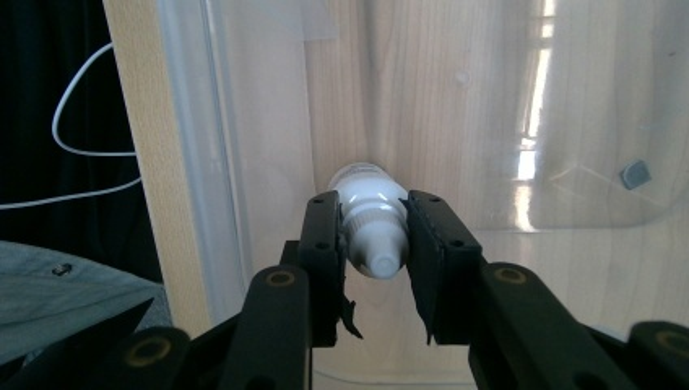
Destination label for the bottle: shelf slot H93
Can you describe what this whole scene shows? A black two-fingered gripper is closed around a small white bottle with a cap, above a pale wood-grain surface. Clear plastic lies around it, with a small dark grey square piece off to the right. On the left, past the edge of the surface, there is white cable against a dark background and some grey-blue fabric.
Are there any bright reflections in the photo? Yes, there is a bright streak of glare on the clear plastic at the upper right.
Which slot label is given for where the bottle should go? Slot H93
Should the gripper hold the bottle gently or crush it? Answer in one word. Gently
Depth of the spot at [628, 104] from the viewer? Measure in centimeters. 15.0
